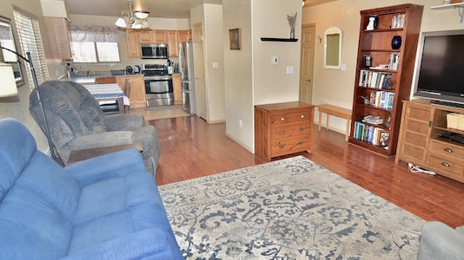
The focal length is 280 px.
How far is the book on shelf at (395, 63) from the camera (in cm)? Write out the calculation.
Edges: (395, 53), (393, 70)
Actual span ≈ 24.6 cm
Apparent span = √((395 - 393)² + (70 - 53)²) = 17 px
Depth = focal length · actual span / apparent span = 280 · 24.6 / 17 = 405.2 cm
